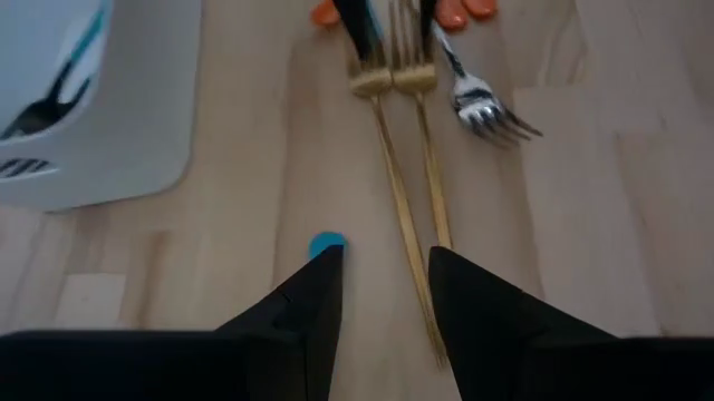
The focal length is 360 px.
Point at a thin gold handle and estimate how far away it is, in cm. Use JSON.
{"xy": [427, 144], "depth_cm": 20.9}
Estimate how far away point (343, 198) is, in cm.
20.6
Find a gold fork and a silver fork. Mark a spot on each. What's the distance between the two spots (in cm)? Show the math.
Gold fork: at (413, 57), depth ≈ 22.9 cm
Silver fork: at (484, 113), depth ≈ 20.9 cm
Offset across the image ≈ 5.6 cm
Depth offset = 22.9 - 20.9 = 2.0 cm
Distance = √(offset across the image² + depth offset²) = √(5.6² + 2.0²) = 5.9 cm
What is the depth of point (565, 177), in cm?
19.0
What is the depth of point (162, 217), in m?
0.222
